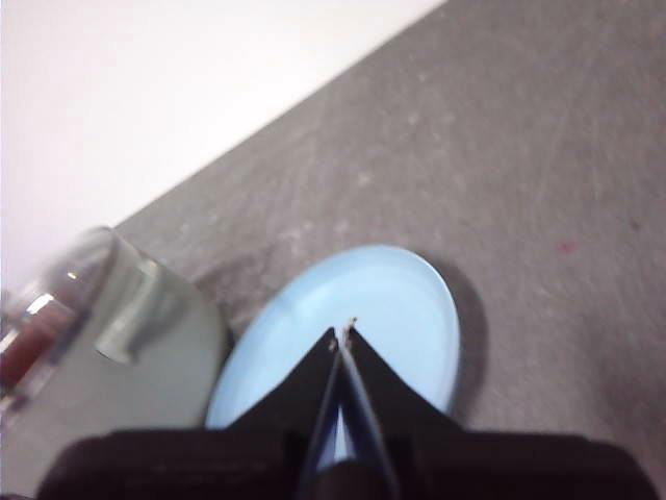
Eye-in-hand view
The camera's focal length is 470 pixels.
What's the range from the camera to the blue plate near (401, 301)?
Options: 21.0 cm | 51.5 cm | 32.8 cm | 13.4 cm
32.8 cm
Within 4.1 cm, is the end effector aimed at the blue plate near (401, 301)?
Options: No | Yes
No
